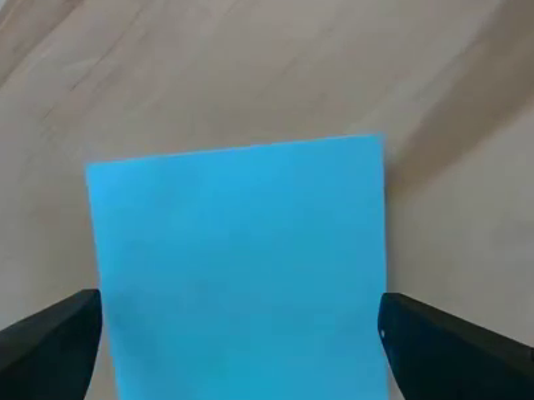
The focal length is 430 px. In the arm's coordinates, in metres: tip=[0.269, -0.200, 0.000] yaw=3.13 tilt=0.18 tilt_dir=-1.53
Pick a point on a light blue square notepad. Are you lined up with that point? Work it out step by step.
Light blue square notepad: pixel (239, 277)
Where the gripper would land: (249, 306)
Error right in the image: about -0.003 m
Error up in the image: about 0.008 m
Image right, in the arm's axes = (cos(yaw), sin(yaw)) = (cos(3.13), sin(3.13)) = (-1.000, 0.012)
Image up, in the arm's axes = (-sin(yaw), cos(yaw)) = (-0.012, -1.000)
Move = error right * image right + error up * image up = -0.003 * (-1.000, 0.012) + 0.008 * (-0.012, -1.000) = (0.003, -0.008) m
New position = tip + move = (0.269, -0.200) + (0.003, -0.008) = (0.272, -0.208) m
Length of the move = sqrt(0.003^2 + (-0.008)^2) = 0.009 m
Lined up (within 0.02 m)? 0.009 < 0.02, so yes
